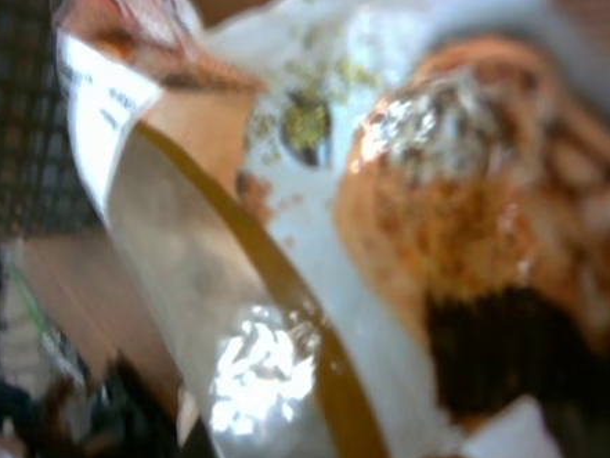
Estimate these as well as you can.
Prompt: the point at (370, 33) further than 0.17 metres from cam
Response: Yep.

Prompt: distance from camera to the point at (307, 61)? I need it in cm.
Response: 39.3 centimetres.

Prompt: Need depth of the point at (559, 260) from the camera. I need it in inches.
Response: 12.5 inches.

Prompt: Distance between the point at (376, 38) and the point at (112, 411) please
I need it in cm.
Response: 47.8 centimetres.

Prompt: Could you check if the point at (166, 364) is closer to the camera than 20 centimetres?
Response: Nope.

